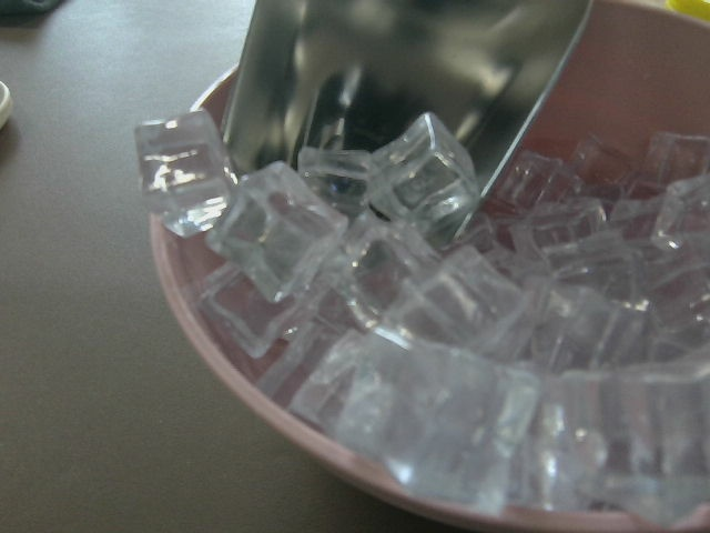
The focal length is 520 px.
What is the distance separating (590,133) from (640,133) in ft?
0.066

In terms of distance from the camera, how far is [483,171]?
0.202 metres

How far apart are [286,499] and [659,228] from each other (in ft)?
0.551

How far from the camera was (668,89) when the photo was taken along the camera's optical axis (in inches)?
8.40

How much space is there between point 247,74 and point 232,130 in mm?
22

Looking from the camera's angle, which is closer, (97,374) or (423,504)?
(423,504)

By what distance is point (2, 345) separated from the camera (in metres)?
0.218

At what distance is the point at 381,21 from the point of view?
0.635 feet

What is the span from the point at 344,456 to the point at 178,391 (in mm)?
121

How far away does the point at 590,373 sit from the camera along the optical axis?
0.425ft

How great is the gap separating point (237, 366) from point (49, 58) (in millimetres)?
359

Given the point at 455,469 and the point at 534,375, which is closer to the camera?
the point at 455,469

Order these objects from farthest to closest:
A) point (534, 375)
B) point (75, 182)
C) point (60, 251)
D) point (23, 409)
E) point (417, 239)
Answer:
point (75, 182) → point (60, 251) → point (23, 409) → point (417, 239) → point (534, 375)

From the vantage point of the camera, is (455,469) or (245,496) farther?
(245,496)

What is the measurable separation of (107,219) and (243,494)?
0.166 metres

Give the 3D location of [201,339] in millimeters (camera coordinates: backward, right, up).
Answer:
(-125, -37, -17)

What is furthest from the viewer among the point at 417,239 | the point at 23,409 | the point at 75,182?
the point at 75,182

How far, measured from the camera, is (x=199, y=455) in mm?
190

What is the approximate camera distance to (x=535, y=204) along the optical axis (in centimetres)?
23.5

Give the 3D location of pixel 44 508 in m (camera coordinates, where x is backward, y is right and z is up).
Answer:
(-0.176, -0.107, -0.082)

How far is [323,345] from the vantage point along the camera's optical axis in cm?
15.5

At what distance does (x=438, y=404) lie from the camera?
119 mm

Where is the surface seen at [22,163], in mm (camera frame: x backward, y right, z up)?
(-300, -194, 62)
